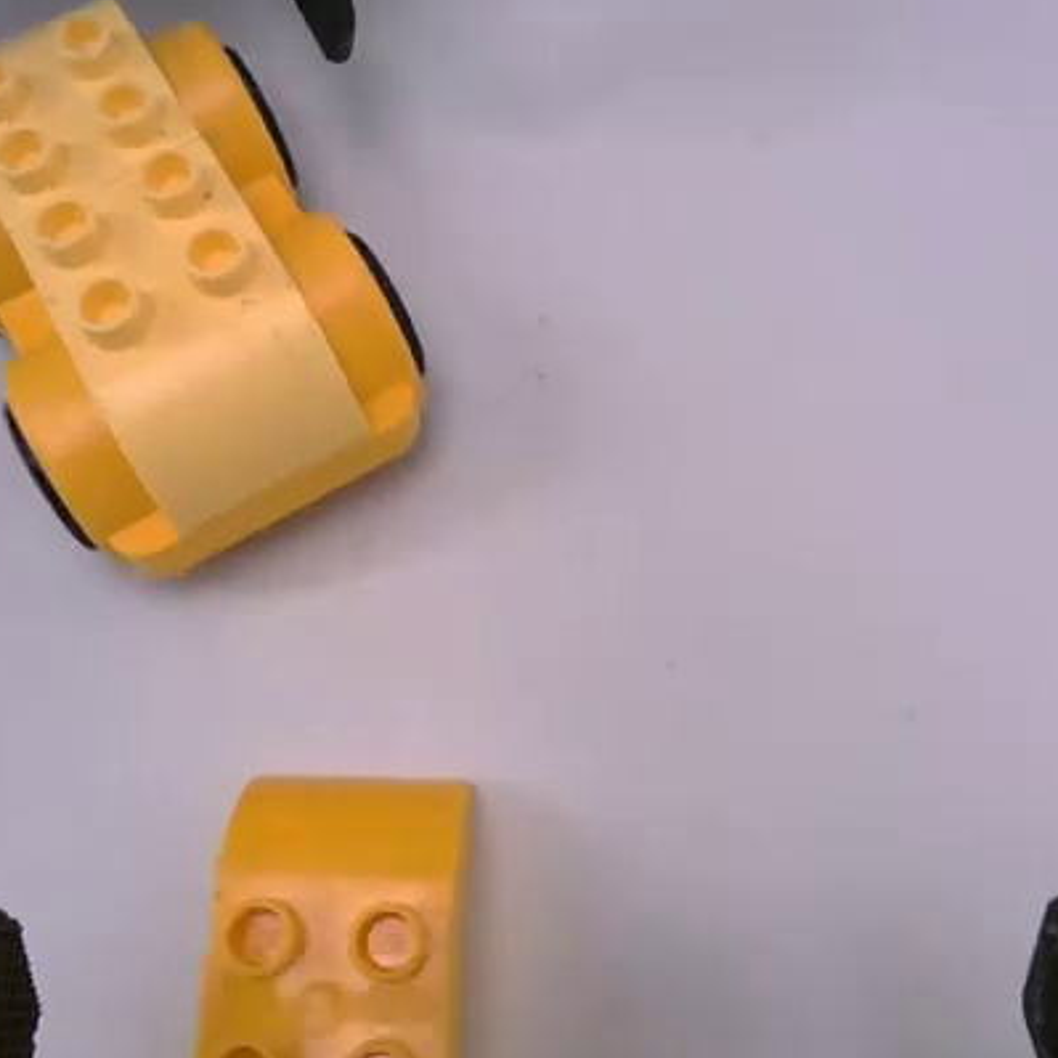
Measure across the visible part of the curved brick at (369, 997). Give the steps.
Actual size ≈ 3.2 cm
Opposite edges: (201, 988), (461, 1002)
Size in the image = √((461 − 201)² + (1002 − 988)²) = 260 px
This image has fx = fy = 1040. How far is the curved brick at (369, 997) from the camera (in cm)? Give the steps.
Distance = focal length × actual size ÷ size in the image = 1040 × 3.2 ÷ 260 = 12.8 cm
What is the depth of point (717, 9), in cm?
21.4
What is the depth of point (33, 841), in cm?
15.7
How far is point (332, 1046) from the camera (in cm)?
12.3
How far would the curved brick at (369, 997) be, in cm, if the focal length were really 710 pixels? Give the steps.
Distance = focal length × actual size ÷ size in the image = 710 × 3.2 ÷ 260 = 8.7 cm
